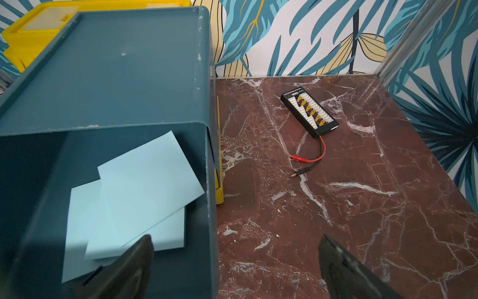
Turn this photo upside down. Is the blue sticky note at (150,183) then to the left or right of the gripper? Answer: Right.
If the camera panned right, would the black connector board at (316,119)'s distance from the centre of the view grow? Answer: No.
